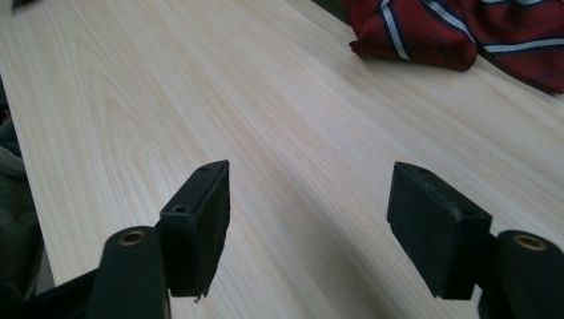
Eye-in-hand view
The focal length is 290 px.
Input: Checking: how far is the spot at pixel (417, 27) from my camera right now?
Output: ~0.147 m
Input: What's the distance to the spot at pixel (307, 93) from the camera position?
Output: ~0.174 m
Input: So how far away from us is the spot at pixel (523, 59) in this picture?
Output: ~0.148 m
Input: Please verify whether the lens is less than 0.3 m from the spot at pixel (233, 287).
Output: yes
Input: The spot at pixel (71, 35) is how far from the camera?
Output: ~0.244 m
Input: Need depth of the spot at pixel (472, 101) from the camera.
Output: ~0.152 m
